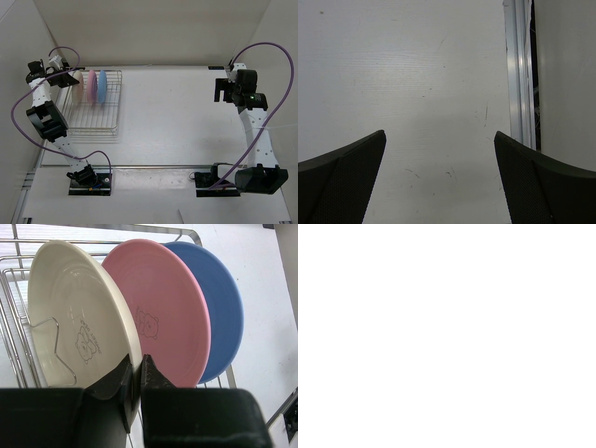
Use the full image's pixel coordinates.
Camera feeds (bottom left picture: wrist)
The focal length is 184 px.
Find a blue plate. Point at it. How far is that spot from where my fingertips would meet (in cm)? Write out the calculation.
Where the fingertips would meet: pixel (138, 358), depth ≈ 14.9 cm
Blue plate: pixel (226, 308), depth ≈ 20.4 cm
Forward = object depth − fingertip depth = 20.4 − 14.9 = 5.5 cm
Right of the fingertips ≈ 9.6 cm
Down from the fingertips ≈ -5.0 cm
Distance = √(forward² + right² + down²) = √(5.5² + 9.6² + (-5.0)²) = 12.1 cm
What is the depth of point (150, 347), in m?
0.231
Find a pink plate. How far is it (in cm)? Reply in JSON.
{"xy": [167, 303], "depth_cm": 19.6}
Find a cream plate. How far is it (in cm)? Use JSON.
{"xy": [69, 303], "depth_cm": 19.5}
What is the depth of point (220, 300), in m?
0.206
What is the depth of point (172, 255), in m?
0.165
